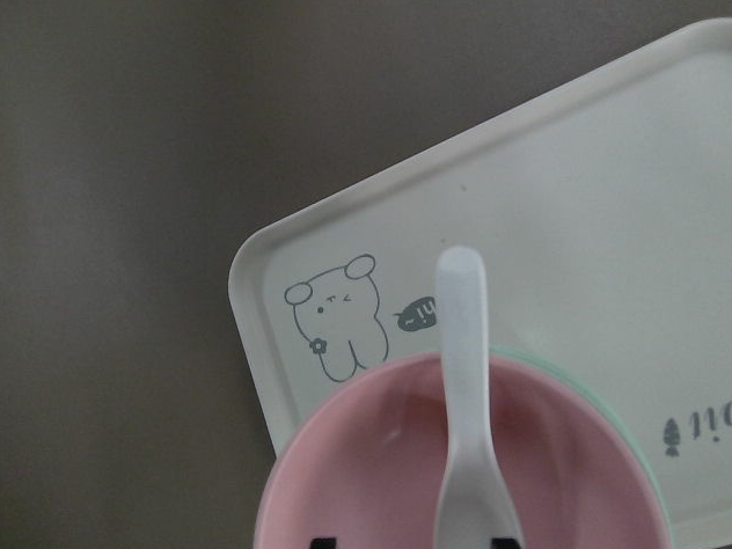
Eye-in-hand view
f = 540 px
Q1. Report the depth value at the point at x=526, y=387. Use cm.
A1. Looks like 18.9 centimetres.

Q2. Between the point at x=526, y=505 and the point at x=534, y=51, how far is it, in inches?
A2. It comes to 8.8 inches.

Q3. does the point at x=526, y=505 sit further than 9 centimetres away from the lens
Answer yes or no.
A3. yes

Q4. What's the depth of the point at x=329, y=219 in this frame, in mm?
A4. I'd estimate 313 millimetres.

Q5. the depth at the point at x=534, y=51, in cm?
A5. Its depth is about 28.5 centimetres.

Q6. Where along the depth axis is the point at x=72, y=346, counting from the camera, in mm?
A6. Maybe 369 millimetres.

